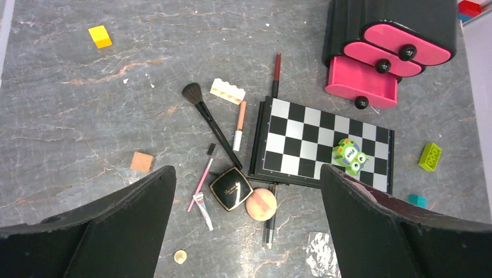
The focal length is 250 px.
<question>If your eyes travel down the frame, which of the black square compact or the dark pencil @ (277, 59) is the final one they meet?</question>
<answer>the black square compact</answer>
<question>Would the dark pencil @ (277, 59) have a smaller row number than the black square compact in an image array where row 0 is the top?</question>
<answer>yes</answer>
